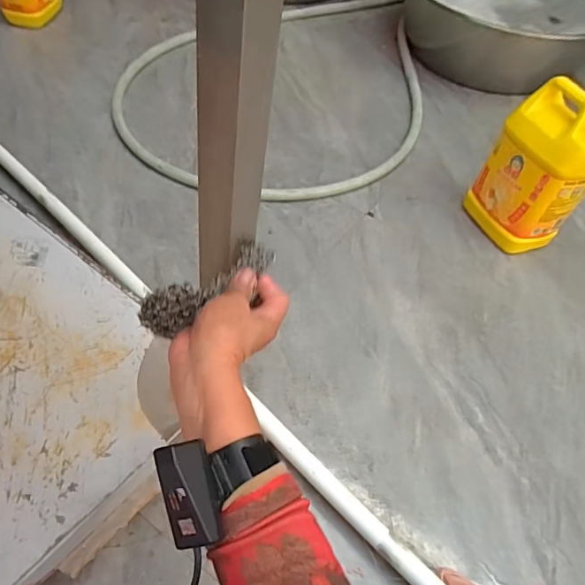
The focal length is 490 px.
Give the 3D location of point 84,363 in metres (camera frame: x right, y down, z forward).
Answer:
(-0.279, 0.097, 0.625)

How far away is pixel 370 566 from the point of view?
684 millimetres

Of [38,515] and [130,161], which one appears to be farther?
[130,161]

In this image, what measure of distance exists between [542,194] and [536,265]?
0.167 m

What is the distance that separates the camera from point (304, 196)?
4.030 ft

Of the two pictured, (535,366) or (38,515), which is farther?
(535,366)

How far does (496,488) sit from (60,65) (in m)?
1.552

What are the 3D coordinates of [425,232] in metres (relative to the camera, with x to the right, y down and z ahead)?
(0.290, -0.122, 1.189)

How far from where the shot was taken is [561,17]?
1.704 meters

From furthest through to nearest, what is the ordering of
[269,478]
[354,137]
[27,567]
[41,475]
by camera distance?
1. [354,137]
2. [41,475]
3. [27,567]
4. [269,478]

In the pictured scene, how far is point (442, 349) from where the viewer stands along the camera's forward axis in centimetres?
98.6

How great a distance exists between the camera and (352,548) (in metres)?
0.701

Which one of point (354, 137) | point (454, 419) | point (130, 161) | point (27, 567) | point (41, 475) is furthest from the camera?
point (354, 137)

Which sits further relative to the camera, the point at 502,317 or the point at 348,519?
the point at 502,317

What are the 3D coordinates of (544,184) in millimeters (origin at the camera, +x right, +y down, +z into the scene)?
(485, -198, 1079)

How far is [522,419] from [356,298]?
372 millimetres

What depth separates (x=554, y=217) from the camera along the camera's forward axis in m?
1.127

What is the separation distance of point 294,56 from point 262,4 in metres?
1.500

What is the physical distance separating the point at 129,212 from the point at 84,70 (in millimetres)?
627

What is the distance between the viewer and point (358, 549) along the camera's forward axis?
0.698 metres

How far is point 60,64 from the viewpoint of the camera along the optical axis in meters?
1.482

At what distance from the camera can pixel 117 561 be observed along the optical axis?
2.068ft

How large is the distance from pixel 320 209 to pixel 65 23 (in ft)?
3.665
